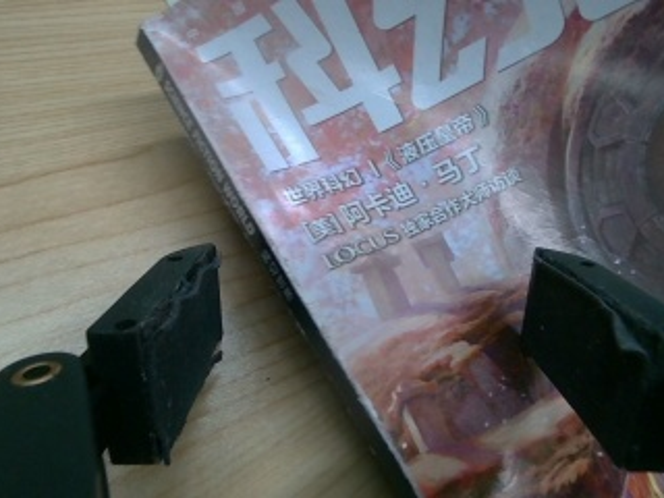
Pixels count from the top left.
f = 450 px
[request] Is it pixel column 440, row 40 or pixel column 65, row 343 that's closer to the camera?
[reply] pixel column 65, row 343
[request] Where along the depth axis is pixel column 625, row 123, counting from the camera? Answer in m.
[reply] 0.122 m
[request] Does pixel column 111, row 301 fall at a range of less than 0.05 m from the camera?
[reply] no
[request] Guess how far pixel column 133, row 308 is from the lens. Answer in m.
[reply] 0.067 m
